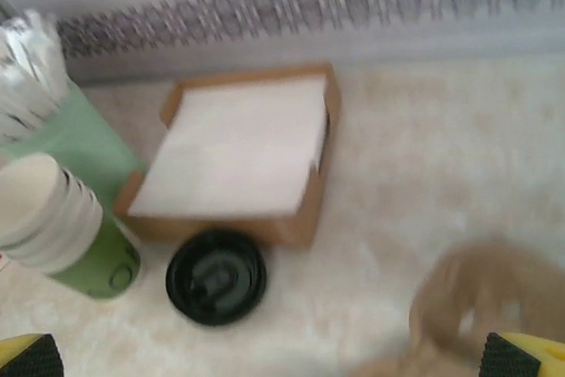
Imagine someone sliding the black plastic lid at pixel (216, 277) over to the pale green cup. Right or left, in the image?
left

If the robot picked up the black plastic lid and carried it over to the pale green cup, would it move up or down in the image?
up

